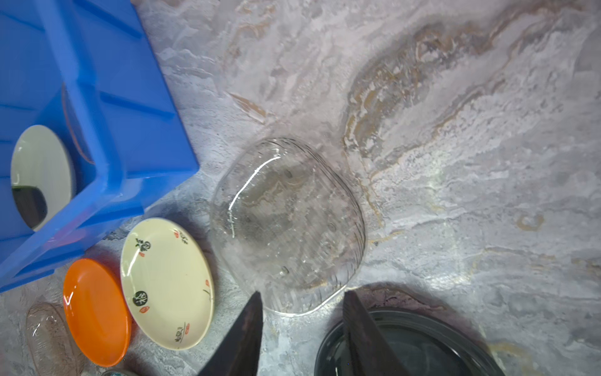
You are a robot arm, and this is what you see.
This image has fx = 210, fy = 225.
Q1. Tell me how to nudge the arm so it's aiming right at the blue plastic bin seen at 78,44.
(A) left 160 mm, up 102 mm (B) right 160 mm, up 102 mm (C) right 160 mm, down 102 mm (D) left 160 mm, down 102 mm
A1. A

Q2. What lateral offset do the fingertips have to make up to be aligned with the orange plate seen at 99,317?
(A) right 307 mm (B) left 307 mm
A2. B

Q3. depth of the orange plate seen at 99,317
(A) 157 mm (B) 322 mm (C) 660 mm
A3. B

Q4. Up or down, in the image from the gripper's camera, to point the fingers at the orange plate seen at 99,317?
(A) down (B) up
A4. A

